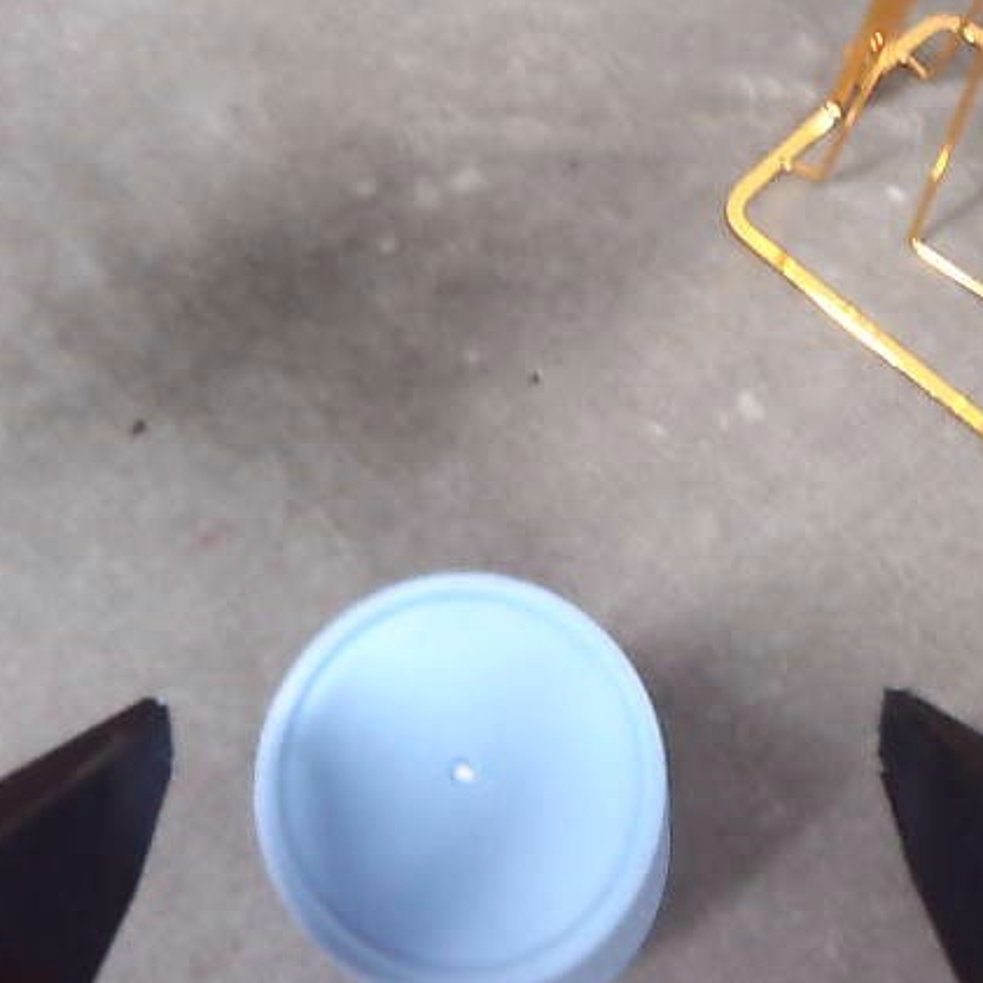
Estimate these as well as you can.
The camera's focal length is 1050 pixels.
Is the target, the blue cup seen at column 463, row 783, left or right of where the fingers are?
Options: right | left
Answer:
left
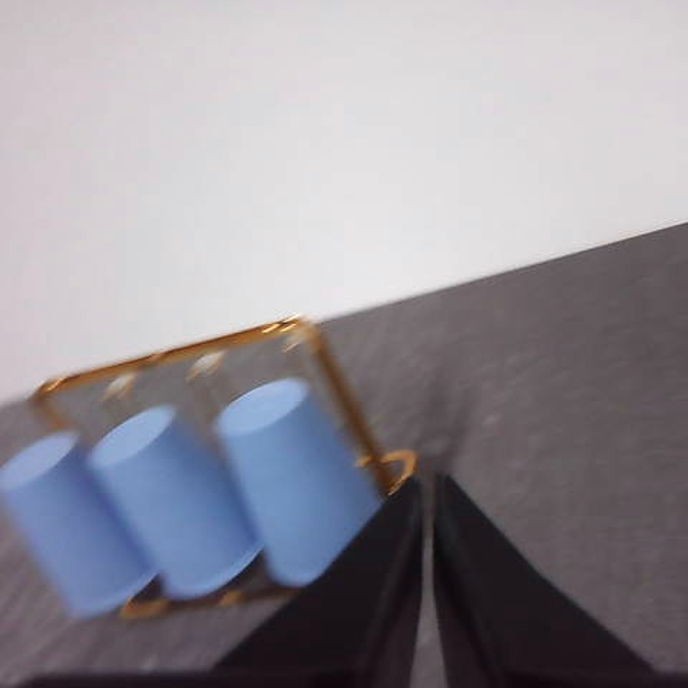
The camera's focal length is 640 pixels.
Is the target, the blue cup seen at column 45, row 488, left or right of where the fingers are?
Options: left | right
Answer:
left
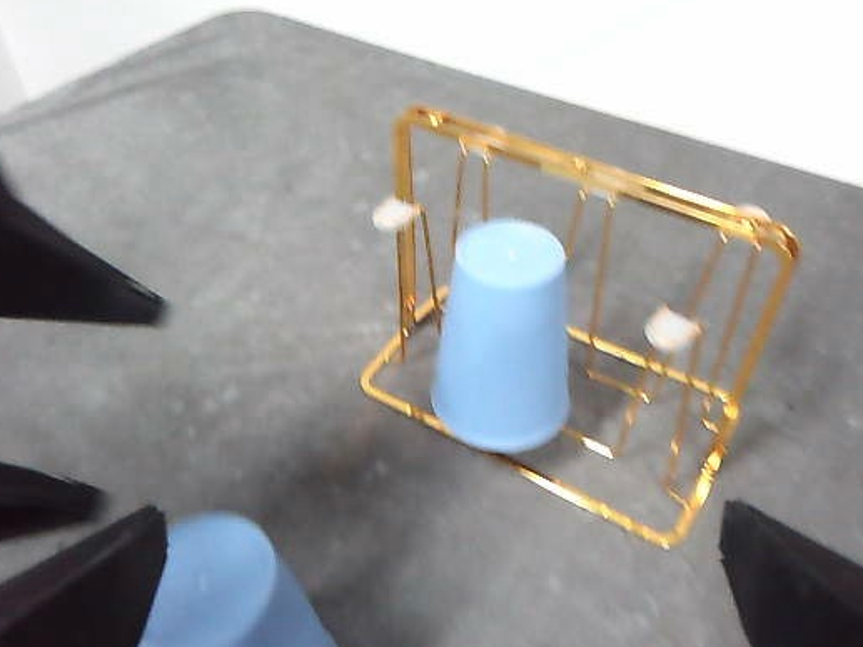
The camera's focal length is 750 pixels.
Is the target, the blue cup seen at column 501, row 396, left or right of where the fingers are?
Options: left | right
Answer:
right
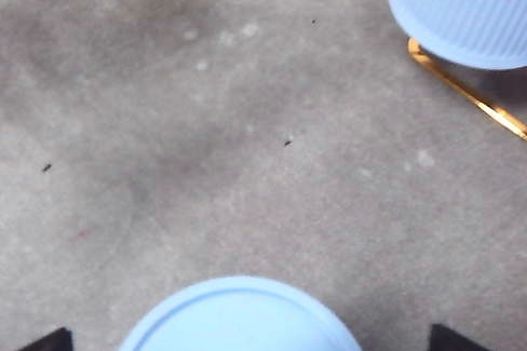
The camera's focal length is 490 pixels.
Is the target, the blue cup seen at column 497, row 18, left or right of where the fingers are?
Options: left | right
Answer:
right
